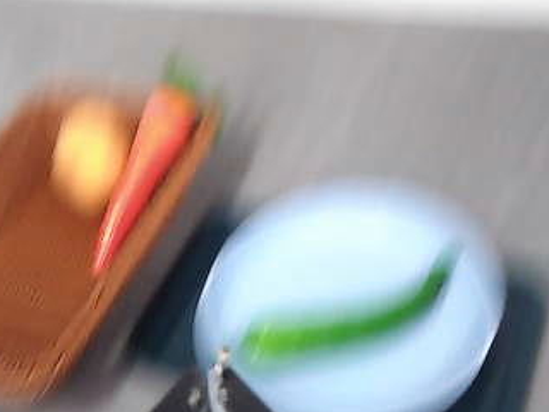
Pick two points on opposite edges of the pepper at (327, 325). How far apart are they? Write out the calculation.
Actual span ~ 14.7 cm
Edge pixels: (247, 356), (446, 281)
Span in the image = sqrt((446 - 247)**2 + (356 - 281)**2) = 213 px
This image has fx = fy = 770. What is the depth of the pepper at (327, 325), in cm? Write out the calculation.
Depth = focal length * actual span / span in the image = 770 * 14.7 / 213 = 53.1 cm
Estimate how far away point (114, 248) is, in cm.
58.5
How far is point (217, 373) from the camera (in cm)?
12.5
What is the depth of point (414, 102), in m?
0.684
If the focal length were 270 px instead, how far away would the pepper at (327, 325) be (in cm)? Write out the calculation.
Depth = focal length * actual span / span in the image = 270 * 14.7 / 213 = 18.6 cm
